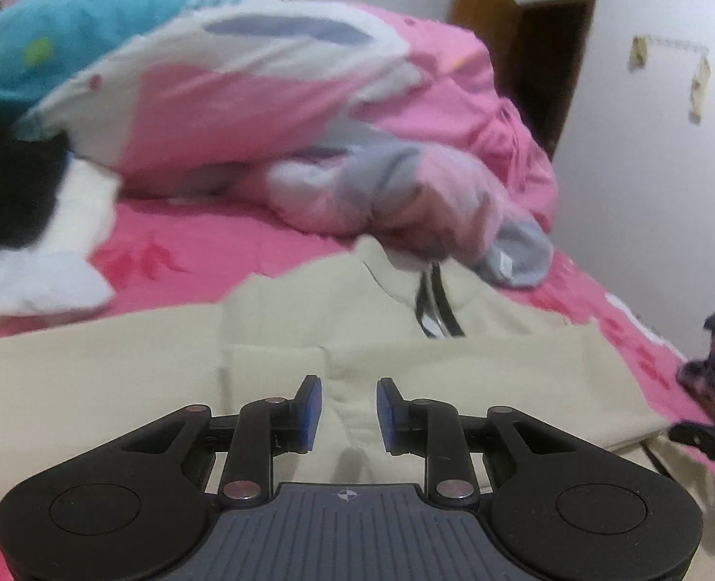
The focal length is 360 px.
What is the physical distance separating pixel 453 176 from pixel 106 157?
1.457 feet

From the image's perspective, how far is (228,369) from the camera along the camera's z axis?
0.685 ft

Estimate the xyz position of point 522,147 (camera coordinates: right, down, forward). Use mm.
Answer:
(433, -376, 824)

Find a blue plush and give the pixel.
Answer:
[35, 47]

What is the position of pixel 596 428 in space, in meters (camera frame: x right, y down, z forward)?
(0.207, 0.116, 0.244)

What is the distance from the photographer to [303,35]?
15.51 inches

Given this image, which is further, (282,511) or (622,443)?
(622,443)

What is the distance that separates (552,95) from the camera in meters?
1.771

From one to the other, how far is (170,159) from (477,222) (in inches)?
16.27

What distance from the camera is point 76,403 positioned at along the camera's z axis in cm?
14.1

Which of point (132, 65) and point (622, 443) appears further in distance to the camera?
point (132, 65)

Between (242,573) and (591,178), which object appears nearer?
(242,573)

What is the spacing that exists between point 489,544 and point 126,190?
53.7 cm

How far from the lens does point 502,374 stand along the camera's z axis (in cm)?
29.3

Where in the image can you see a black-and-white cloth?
(11, 216)

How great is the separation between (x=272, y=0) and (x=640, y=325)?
895mm

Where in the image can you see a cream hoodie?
[300,365]

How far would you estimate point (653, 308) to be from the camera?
116.2cm

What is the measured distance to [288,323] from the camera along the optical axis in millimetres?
262

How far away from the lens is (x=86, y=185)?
335 millimetres
